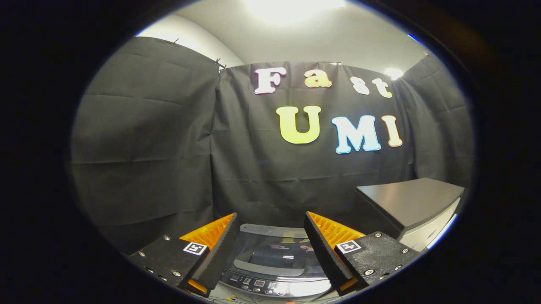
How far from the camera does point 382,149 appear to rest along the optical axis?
2.604ft

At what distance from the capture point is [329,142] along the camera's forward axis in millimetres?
893

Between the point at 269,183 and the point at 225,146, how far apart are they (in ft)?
1.313

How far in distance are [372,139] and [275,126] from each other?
0.718 meters

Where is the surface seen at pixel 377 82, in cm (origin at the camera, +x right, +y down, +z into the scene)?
(98.1, -82.1, 83.1)

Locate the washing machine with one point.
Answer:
(270,257)

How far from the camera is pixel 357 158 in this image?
0.841 meters

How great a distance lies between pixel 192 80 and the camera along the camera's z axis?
71.4 cm

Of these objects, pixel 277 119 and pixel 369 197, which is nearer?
pixel 369 197

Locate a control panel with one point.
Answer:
(258,285)

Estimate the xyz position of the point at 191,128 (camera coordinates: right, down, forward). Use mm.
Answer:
(-514, -207, 726)

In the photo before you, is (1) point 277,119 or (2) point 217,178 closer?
(2) point 217,178

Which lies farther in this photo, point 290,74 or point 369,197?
point 290,74

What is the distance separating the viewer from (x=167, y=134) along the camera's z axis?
574mm

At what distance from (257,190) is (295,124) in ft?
1.885

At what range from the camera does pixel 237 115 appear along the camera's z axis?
0.907 meters

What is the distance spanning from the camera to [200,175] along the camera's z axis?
2.435 ft

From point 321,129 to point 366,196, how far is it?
2.281ft

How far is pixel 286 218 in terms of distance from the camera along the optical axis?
865 millimetres
